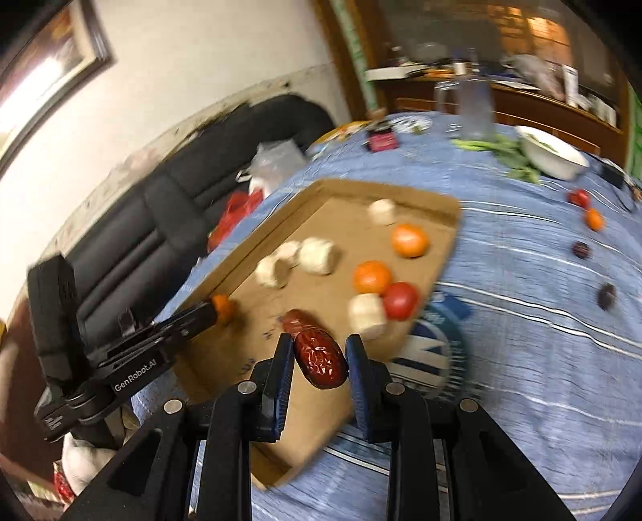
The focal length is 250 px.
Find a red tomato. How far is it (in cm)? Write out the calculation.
Position in the image: (400, 297)
Opposite edges: (400, 281), (400, 320)
Apparent size = 320 − 281 = 39 px
Actual size ≈ 3.1 cm
Distance = focal length × actual size / apparent size = 250 × 3.1 / 39 = 19.9 cm
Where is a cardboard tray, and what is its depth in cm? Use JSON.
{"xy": [331, 209], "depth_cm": 33.7}
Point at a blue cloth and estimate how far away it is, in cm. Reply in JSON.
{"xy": [520, 261], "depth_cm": 18.8}
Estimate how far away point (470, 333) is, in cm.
16.8
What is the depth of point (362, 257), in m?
0.256
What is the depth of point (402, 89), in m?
0.877
